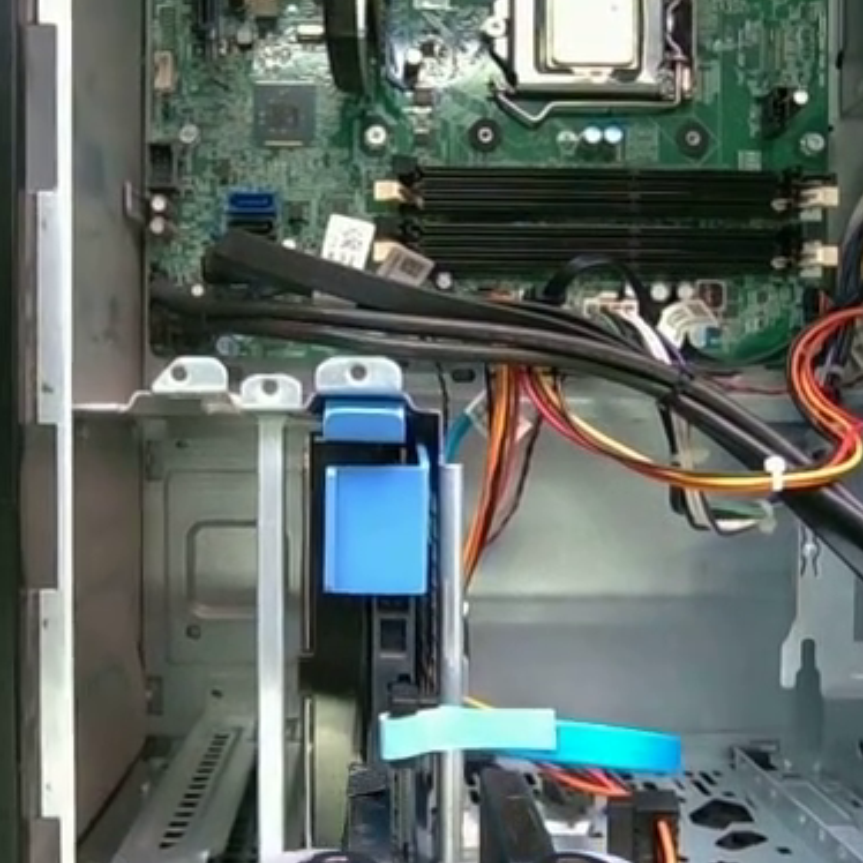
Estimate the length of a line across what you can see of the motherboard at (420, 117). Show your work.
Actual size ≈ 24.3 cm
Opposite edges: (151, 116), (827, 121)
Size in pixels = √((827 - 151)² + (121 - 116)²) = 676 px
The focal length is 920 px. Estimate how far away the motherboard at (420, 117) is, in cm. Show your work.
Depth = focal length × actual size / size in pixels = 920 × 24.3 / 676 = 33.1 cm
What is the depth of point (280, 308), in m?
0.260
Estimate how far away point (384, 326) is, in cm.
25.5
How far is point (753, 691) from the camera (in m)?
0.346
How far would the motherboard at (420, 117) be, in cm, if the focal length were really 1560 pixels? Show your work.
Depth = focal length × actual size / size in pixels = 1560 × 24.3 / 676 = 56.1 cm
